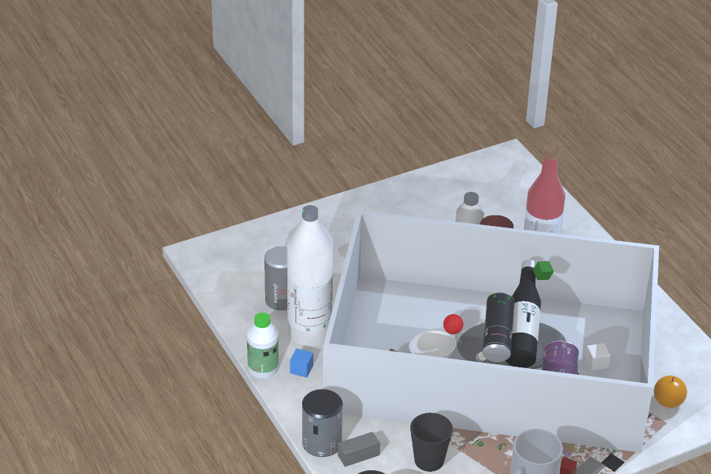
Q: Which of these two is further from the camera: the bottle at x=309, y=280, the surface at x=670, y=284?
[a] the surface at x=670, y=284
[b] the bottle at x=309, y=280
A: [a]
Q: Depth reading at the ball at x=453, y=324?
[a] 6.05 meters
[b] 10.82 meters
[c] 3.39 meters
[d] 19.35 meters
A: [c]
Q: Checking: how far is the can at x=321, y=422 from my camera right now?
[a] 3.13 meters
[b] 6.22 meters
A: [a]
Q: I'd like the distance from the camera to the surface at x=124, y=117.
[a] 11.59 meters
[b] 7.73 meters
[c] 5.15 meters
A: [c]
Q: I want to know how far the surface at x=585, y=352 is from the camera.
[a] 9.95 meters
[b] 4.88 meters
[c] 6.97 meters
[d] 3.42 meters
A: [d]
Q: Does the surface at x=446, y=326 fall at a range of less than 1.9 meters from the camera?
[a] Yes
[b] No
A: [b]
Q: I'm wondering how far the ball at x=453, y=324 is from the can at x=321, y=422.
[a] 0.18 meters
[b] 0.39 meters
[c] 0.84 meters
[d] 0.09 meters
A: [b]
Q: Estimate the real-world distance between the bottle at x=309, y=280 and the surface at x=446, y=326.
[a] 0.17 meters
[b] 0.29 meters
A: [b]
